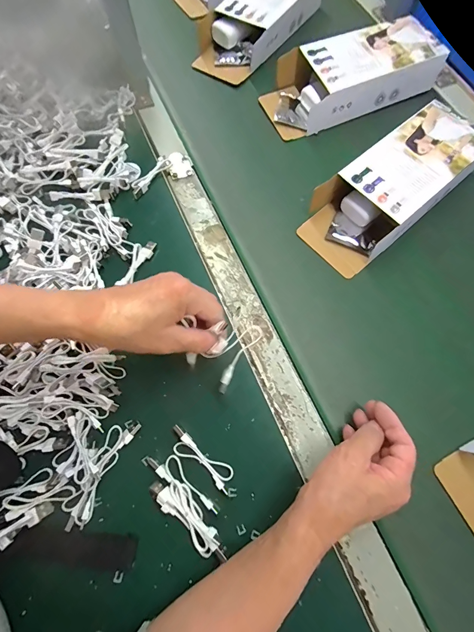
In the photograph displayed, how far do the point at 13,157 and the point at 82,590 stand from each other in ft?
1.689

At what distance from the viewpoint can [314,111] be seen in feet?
1.470

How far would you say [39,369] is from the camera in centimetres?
33.5

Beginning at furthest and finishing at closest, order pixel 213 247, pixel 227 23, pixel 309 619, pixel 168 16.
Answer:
pixel 168 16, pixel 227 23, pixel 213 247, pixel 309 619

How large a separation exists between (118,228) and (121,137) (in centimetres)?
14.0

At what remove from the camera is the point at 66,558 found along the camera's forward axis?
0.302 m

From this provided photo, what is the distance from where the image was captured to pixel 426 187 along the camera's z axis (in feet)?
1.254

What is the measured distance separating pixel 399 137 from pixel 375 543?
0.454m

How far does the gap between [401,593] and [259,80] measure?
66.3 centimetres

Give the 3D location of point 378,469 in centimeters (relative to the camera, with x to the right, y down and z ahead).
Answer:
(11.4, 12.4, 26.2)

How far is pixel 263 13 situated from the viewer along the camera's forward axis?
48.8 centimetres

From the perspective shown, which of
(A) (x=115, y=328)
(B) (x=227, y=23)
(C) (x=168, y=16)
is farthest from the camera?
(C) (x=168, y=16)

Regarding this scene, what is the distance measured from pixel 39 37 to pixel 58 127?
10.3 centimetres

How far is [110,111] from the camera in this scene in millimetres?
473

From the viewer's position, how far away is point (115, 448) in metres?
0.319

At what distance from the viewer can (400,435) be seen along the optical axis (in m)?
0.285

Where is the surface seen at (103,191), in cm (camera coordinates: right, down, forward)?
(-17.5, -16.4, 42.5)

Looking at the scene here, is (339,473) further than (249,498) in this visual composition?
No

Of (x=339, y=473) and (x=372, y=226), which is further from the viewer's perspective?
(x=372, y=226)

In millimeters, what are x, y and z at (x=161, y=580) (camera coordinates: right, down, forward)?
(-68, 239, 293)

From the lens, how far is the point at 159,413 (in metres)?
0.341

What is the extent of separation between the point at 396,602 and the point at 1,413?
0.402 metres

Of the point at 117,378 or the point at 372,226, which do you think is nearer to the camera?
the point at 117,378
